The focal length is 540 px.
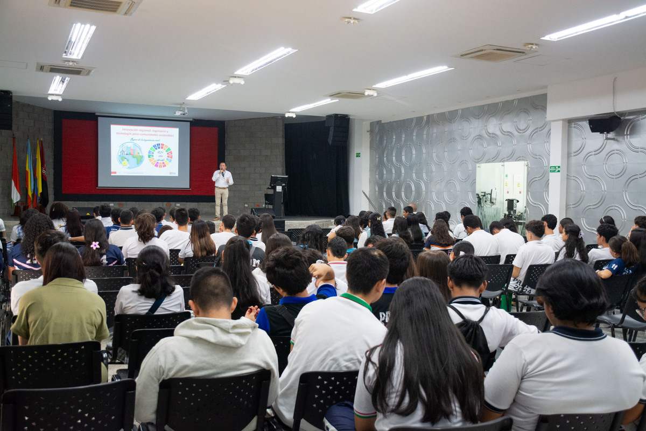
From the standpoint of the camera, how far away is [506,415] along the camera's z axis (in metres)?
1.81

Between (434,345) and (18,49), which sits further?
(18,49)

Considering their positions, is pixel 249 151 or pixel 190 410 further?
pixel 249 151

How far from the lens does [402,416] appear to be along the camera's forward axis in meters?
1.74

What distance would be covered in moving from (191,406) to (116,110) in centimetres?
1485

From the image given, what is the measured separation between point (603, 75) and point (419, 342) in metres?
8.68

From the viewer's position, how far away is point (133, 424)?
2.11m

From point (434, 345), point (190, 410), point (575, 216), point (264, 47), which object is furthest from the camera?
point (575, 216)

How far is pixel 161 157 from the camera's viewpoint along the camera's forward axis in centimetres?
1586

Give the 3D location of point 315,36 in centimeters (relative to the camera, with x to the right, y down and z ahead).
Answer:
(-9, -220, 668)

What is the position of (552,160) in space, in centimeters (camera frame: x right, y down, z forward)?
(418, -99, 989)

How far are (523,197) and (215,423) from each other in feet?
31.9

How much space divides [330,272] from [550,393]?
1536mm

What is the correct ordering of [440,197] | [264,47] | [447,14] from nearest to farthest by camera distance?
[447,14] < [264,47] < [440,197]

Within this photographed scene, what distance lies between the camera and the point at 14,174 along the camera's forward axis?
13008 mm

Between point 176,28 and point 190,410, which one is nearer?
point 190,410

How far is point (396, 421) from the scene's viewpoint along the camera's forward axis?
1.76 m

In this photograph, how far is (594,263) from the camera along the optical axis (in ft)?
17.7

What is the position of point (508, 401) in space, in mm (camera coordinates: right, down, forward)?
(634, 634, 1854)

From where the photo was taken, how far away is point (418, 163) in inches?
540

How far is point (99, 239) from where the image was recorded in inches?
201

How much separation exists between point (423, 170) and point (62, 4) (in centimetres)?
957

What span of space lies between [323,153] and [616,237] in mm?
11864
